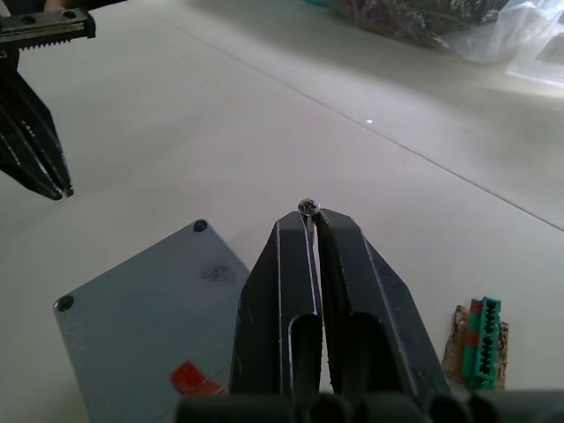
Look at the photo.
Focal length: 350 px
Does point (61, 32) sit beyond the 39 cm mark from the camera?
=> no
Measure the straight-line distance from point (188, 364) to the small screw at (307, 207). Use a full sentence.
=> Point (188, 364) and the small screw at (307, 207) are 7.4 cm apart.
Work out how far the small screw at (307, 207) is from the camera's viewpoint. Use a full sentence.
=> The distance from the camera to the small screw at (307, 207) is 9.8 cm.
